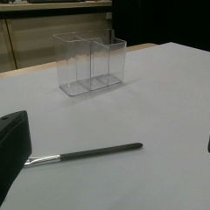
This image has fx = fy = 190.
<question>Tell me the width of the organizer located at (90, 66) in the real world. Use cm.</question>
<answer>about 13.2 centimeters</answer>
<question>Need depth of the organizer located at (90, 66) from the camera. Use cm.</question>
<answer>about 34.0 centimeters</answer>
